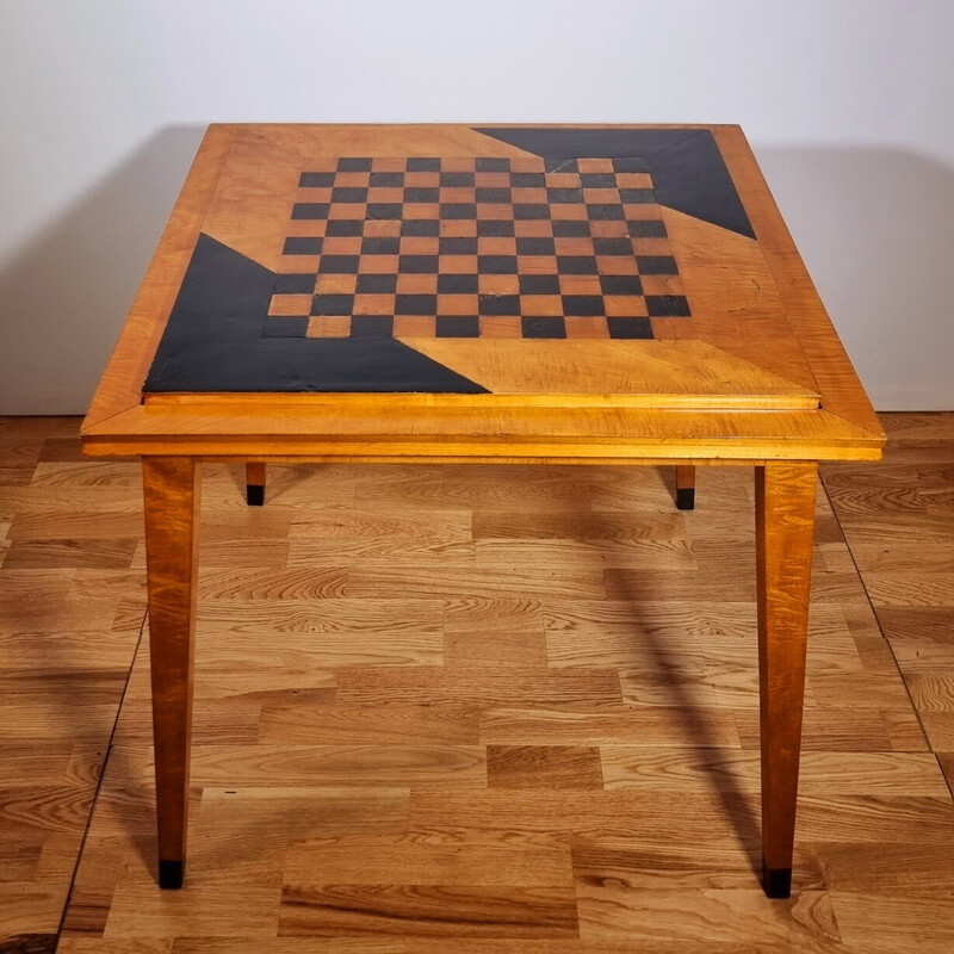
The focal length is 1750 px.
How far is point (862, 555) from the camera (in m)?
2.73
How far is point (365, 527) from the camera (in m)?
2.79
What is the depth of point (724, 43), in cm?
269.7
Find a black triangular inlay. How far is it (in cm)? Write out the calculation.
Pixel: (274, 364)
Endpoints: (169, 316), (484, 392)
Span in pixels = √((484 - 169)² + (392 - 316)²) = 324 px
Actual span ≈ 36.5 cm
Depth = focal length · actual span / span in pixels = 1750 · 36.5 / 324 = 197.1 cm
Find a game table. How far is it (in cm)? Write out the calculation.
Pixel: (482, 352)
Endpoints: (124, 334), (852, 370)
Span in pixels = √((852 - 124)² + (370 - 334)²) = 729 px
Actual span ≈ 85.2 cm
Depth = focal length · actual span / span in pixels = 1750 · 85.2 / 729 = 204.5 cm
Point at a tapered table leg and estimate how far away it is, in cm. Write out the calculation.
Pixel: (780, 652)
Endpoints: (776, 896), (787, 463)
Span in pixels = √((787 - 776)² + (896 - 463)²) = 433 px
Actual span ≈ 49.9 cm
Depth = focal length · actual span / span in pixels = 1750 · 49.9 / 433 = 201.7 cm
